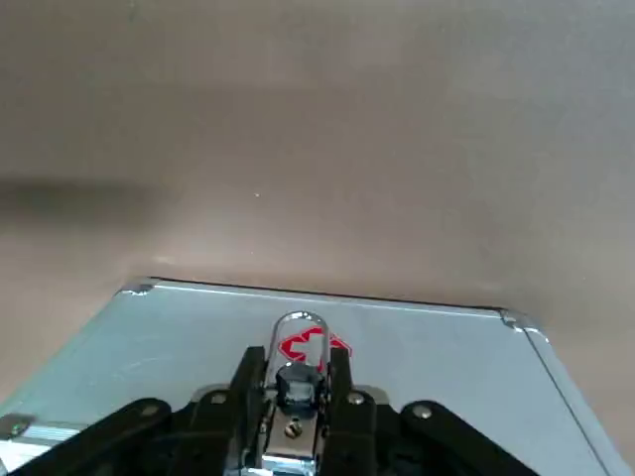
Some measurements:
### Under 8 cm from my fingertips to the small metal clasp located at (297, 331)?
(1) No (2) Yes
2

